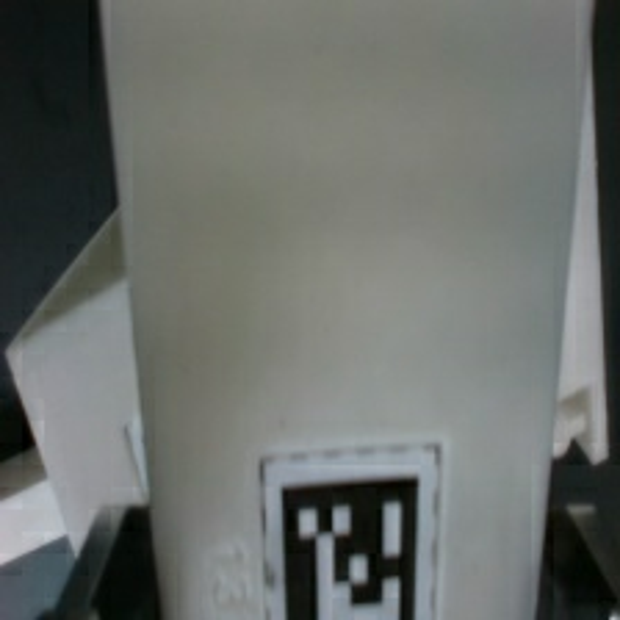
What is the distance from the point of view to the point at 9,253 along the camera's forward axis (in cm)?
22.9

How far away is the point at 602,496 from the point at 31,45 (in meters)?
0.344

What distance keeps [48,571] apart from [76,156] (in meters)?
0.140

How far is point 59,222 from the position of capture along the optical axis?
0.743 feet

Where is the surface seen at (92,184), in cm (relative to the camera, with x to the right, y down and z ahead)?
(-11.3, -3.5, 22.3)

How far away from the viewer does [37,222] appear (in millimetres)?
226

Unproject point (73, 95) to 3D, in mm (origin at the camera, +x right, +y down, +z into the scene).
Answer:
(-118, -58, 214)

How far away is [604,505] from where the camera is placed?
0.880 ft

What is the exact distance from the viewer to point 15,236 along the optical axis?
0.227 metres

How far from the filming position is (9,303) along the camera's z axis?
234 mm

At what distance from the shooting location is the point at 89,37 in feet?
0.686

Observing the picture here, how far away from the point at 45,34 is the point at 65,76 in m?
0.013

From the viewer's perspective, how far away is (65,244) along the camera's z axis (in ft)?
0.750

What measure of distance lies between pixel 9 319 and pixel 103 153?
0.253ft

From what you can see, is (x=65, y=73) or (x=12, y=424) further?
(x=12, y=424)

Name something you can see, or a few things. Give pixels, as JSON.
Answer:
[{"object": "white panel", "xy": [333, 250]}]
